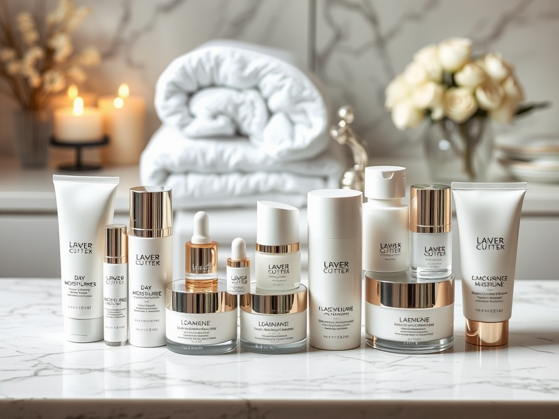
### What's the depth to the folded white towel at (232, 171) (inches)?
62.2 inches

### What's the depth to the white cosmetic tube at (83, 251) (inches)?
40.8 inches

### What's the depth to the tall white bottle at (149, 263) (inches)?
39.9 inches

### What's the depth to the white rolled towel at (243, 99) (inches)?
61.9 inches

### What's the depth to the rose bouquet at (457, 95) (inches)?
64.4 inches

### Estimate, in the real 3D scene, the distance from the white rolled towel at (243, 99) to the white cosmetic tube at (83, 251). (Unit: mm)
587 millimeters

